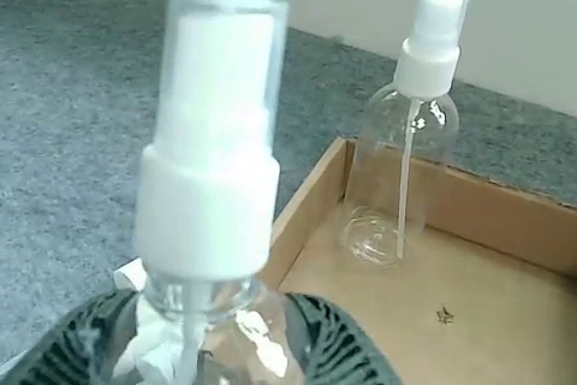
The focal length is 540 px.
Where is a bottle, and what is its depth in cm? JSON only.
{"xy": [410, 129], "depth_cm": 23.1}
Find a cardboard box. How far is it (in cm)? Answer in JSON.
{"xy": [500, 375], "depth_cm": 23.9}
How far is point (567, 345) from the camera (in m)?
0.251
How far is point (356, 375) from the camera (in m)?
0.092
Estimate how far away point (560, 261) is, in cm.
27.7
